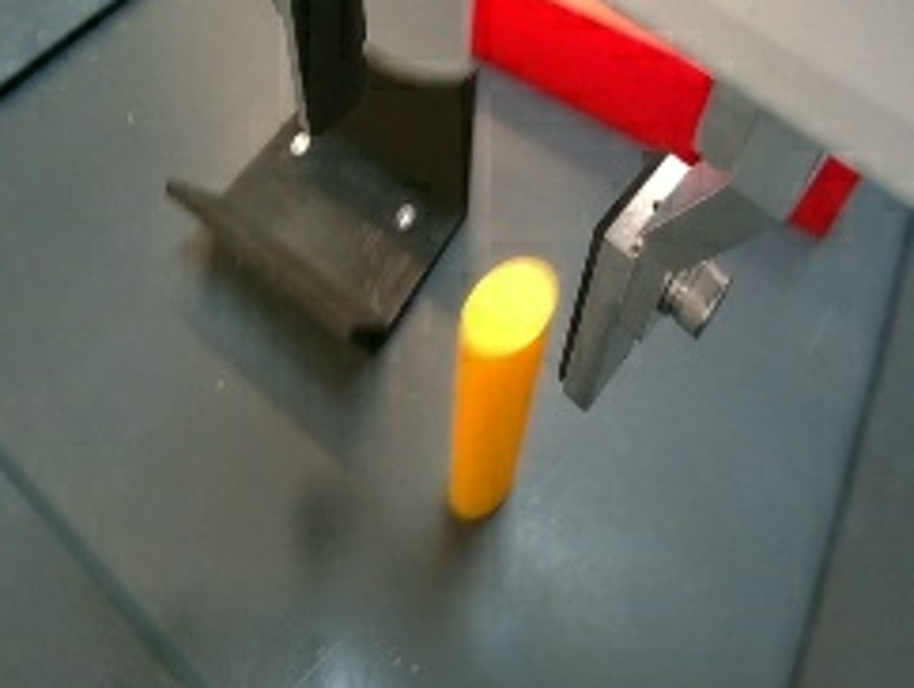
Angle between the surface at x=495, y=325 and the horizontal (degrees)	2
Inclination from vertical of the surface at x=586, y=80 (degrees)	0
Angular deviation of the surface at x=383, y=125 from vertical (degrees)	3
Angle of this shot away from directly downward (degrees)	33
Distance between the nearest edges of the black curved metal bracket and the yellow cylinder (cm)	5.8
